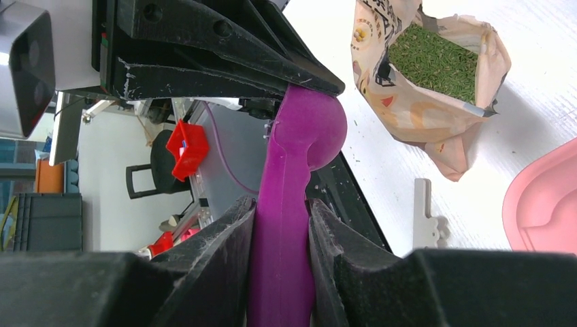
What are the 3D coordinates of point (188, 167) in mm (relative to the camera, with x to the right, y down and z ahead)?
(-322, 17, 969)

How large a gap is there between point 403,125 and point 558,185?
0.150 metres

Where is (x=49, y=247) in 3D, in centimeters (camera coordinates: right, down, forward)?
(-158.3, 57.1, 193.8)

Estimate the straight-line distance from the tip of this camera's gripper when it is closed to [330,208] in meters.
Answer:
0.421

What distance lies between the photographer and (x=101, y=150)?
2548mm

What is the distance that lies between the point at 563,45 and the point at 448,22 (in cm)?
18.7

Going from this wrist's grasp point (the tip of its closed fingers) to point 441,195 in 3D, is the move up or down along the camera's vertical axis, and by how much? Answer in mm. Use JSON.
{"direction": "down", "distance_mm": 29}

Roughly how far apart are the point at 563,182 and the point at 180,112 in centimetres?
112.8

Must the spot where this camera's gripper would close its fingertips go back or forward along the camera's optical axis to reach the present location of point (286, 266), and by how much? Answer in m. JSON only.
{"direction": "back", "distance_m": 0.048}

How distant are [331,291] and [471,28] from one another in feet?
0.883

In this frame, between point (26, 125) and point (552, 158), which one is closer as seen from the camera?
point (26, 125)

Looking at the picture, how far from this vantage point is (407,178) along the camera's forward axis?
17.74 inches

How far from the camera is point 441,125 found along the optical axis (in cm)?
31.1

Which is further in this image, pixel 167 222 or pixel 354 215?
pixel 167 222

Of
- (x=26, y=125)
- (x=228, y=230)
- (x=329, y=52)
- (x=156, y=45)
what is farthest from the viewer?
(x=329, y=52)

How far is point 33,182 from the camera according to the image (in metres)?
2.338

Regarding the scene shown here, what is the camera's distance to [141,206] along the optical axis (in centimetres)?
241.5

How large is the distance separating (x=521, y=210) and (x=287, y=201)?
26.4cm

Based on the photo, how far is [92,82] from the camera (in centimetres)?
15.1

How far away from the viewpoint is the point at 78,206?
7.008 feet

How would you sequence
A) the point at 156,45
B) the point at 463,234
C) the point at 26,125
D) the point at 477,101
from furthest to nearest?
the point at 463,234 → the point at 477,101 → the point at 156,45 → the point at 26,125

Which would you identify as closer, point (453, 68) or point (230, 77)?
point (230, 77)

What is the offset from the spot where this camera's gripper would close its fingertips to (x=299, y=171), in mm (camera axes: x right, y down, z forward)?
(9, -14, -8)

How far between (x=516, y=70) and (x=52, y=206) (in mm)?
2620

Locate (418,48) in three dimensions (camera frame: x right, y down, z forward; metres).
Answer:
(0.165, -0.141, 0.361)

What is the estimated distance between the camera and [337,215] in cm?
54.6

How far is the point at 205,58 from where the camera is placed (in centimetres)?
15.4
